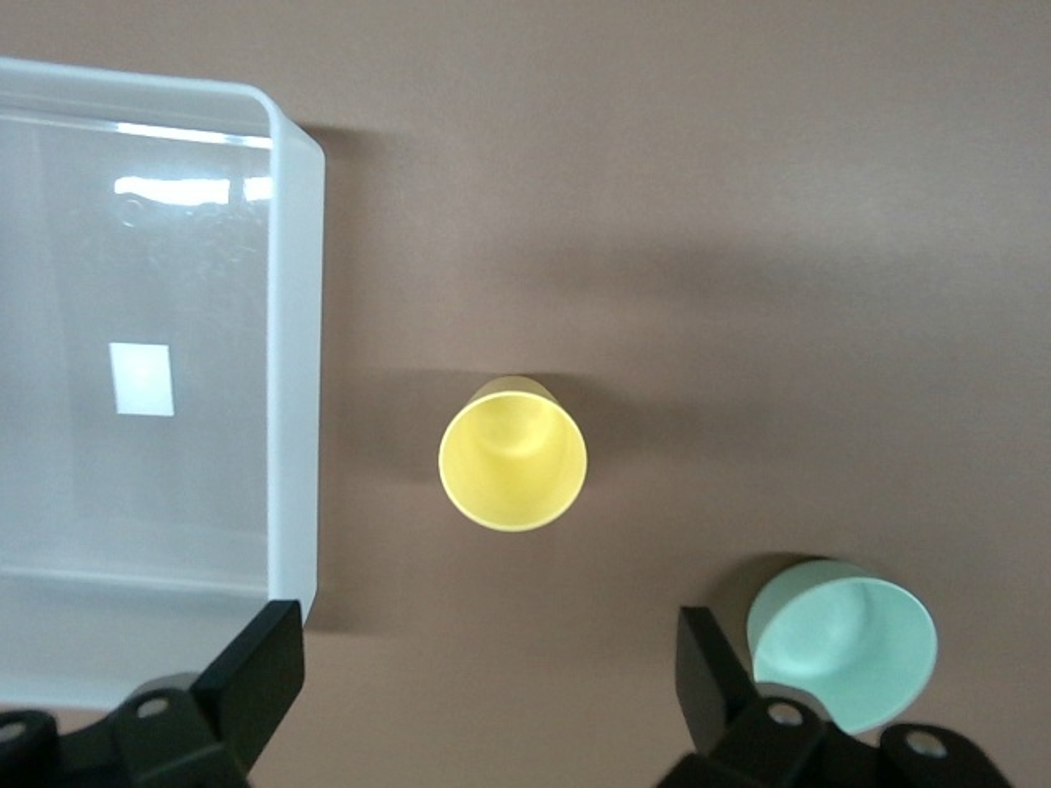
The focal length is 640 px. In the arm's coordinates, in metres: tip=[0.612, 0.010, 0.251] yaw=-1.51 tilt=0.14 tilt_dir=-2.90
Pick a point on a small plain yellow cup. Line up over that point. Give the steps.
Small plain yellow cup: pixel (513, 455)
Where the gripper would land: (504, 411)
Error right in the picture: about 0.005 m
Error up in the picture: about -0.030 m
Picture right, in the arm's axes = (cos(yaw), sin(yaw)) = (cos(-1.51), sin(-1.51)) = (0.061, -0.998)
Picture up, in the arm's axes = (-sin(yaw), cos(yaw)) = (0.998, 0.061)
Move = error right * picture right + error up * picture up = 0.005 * (0.061, -0.998) + (-0.030) * (0.998, 0.061) = (-0.030, -0.007) m
Target = tip + move = (0.612, 0.010) + (-0.030, -0.007) = (0.582, 0.003) m
Length of the move = sqrt((-0.030)^2 + (-0.007)^2) = 0.031 m
Lined up already (within 0.02 m)? 0.031 >= 0.02, so no
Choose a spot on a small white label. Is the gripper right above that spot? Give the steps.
Small white label: pixel (140, 365)
Where the gripper would land: (504, 411)
Error right in the picture: about -0.227 m
Error up in the picture: about 0.035 m
Picture right, in the arm's axes = (cos(yaw), sin(yaw)) = (cos(-1.51), sin(-1.51)) = (0.061, -0.998)
Picture up, in the arm's axes = (-sin(yaw), cos(yaw)) = (0.998, 0.061)
Move = error right * picture right + error up * picture up = -0.227 * (0.061, -0.998) + 0.035 * (0.998, 0.061) = (0.021, 0.229) m
Target = tip + move = (0.612, 0.010) + (0.021, 0.229) = (0.633, 0.239) m
Length of the move = sqrt(0.021^2 + 0.229^2) = 0.230 m
Lined up (within 0.02 m)? 0.230 >= 0.02, so no
